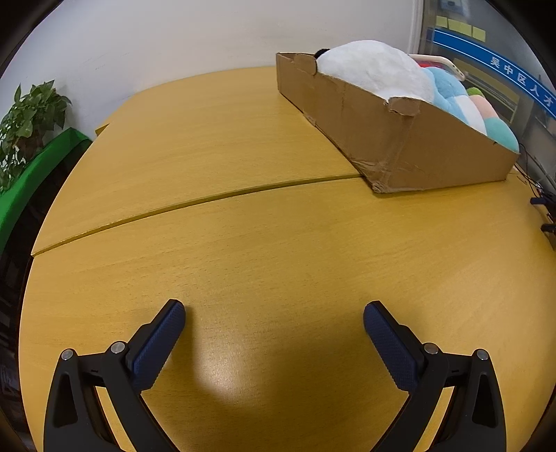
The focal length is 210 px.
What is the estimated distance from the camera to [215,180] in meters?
0.19

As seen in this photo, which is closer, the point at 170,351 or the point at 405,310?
the point at 170,351

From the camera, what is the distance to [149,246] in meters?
0.15

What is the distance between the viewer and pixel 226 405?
8.5 centimetres

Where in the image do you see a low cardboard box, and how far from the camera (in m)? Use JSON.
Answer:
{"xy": [400, 139], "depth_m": 0.130}

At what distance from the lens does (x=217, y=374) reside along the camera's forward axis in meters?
0.10

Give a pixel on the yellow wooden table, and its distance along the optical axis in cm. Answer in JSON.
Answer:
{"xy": [243, 243], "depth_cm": 14.8}

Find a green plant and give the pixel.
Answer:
[28,118]

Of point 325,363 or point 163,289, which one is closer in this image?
point 325,363

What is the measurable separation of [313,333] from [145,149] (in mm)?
294

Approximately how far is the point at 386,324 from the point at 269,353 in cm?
6.3

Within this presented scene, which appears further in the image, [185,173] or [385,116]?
[185,173]

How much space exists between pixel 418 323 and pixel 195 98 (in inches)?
20.24

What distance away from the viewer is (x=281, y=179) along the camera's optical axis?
188 millimetres

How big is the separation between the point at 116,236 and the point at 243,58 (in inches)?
33.56

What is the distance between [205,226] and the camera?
6.18 inches

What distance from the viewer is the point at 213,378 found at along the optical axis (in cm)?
9.5

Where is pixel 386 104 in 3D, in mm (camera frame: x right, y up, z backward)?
(84, 100, -120)

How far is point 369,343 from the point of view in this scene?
10.5 centimetres

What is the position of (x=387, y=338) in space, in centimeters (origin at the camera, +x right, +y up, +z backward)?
(5.2, -4.5, -8.0)
